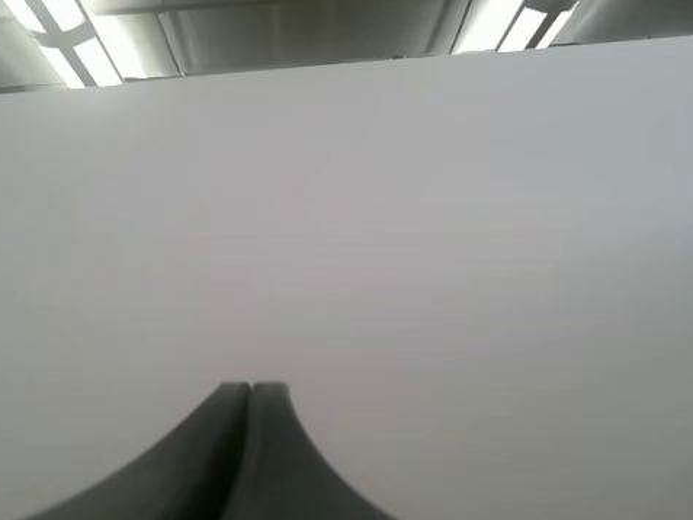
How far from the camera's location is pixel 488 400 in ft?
1.713

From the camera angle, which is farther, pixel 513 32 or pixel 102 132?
pixel 513 32

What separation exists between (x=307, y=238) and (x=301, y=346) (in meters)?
0.101

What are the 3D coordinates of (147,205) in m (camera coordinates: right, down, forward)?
(-0.193, -0.053, 0.538)

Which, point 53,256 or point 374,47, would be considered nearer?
point 53,256

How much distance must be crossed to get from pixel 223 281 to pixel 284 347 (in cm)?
8.5

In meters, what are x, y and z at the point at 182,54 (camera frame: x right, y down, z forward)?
(-0.808, -1.012, 2.736)

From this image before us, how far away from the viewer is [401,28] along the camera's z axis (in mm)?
2590

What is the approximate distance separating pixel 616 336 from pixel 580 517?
0.168 metres

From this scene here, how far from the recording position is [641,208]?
56.4 cm

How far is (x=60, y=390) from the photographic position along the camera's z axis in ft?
1.648

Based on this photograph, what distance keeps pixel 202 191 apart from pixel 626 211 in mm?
412

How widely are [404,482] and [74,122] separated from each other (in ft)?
1.548

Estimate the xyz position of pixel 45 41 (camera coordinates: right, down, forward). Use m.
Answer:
(-1.135, -0.828, 2.062)

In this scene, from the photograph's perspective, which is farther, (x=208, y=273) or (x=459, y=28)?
(x=459, y=28)

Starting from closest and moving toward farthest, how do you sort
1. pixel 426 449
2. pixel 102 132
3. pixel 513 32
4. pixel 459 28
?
pixel 426 449 → pixel 102 132 → pixel 513 32 → pixel 459 28

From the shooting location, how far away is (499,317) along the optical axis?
536 millimetres

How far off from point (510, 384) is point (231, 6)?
2.241 metres

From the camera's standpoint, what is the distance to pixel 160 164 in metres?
0.546

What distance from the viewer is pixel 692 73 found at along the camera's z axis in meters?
0.596

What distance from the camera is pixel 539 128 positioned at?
572 mm

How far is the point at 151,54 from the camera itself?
2746 mm

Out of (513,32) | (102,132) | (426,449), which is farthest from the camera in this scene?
(513,32)
